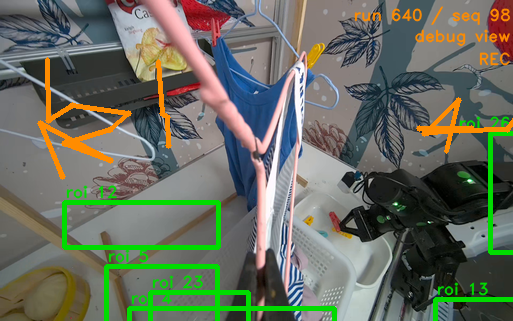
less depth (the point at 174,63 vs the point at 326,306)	The point at 326,306
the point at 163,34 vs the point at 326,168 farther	The point at 326,168
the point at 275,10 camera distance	30 in
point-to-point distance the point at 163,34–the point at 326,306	27 in
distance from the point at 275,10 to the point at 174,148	27 in
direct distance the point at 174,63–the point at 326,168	25 in
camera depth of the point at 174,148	29 in
